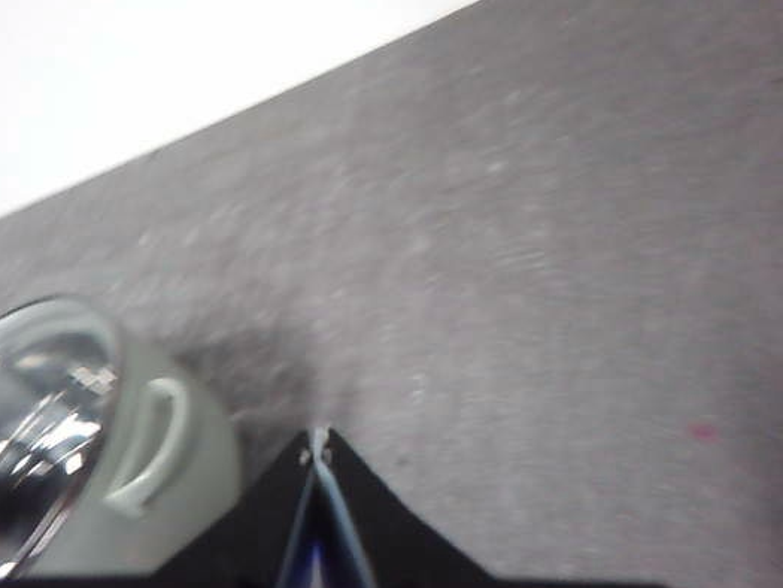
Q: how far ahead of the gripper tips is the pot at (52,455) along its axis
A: 30.5 centimetres
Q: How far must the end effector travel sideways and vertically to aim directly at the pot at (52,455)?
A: left by 19.1 centimetres / down by 19.9 centimetres
